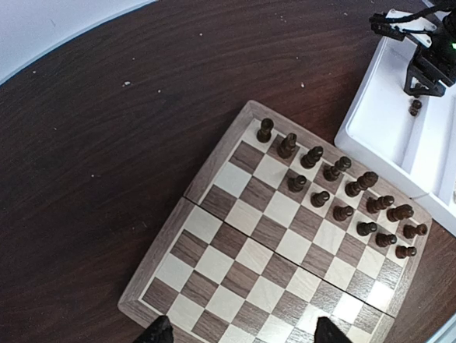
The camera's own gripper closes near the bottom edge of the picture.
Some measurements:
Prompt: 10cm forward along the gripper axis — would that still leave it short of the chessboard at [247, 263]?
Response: yes

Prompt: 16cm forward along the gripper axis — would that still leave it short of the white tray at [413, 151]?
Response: yes

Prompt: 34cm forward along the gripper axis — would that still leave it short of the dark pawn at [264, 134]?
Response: no

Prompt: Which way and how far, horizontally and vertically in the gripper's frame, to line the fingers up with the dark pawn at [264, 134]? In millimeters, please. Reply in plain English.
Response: To line the gripper up with the dark pawn at [264, 134] in its own frame, it should move 21mm to the right and 31mm up.

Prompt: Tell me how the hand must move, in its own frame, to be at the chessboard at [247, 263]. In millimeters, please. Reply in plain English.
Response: The fingertips will meet the chessboard at [247, 263] after a gripper-frame move of 3mm to the right, 85mm down and 148mm forward.

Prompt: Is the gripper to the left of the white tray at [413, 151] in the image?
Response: yes

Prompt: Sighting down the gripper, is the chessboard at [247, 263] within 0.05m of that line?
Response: no

